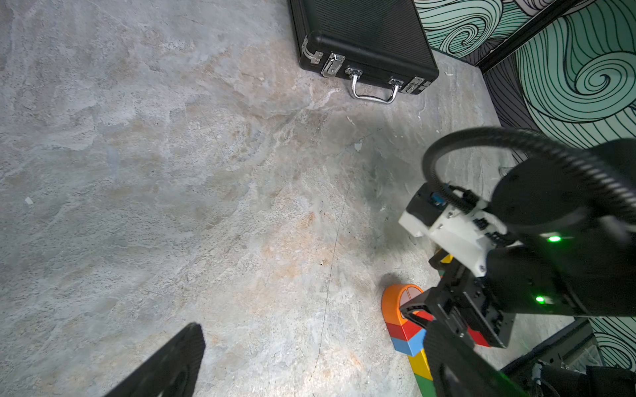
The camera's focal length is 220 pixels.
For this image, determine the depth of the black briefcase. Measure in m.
~0.380m
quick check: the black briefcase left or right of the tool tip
right
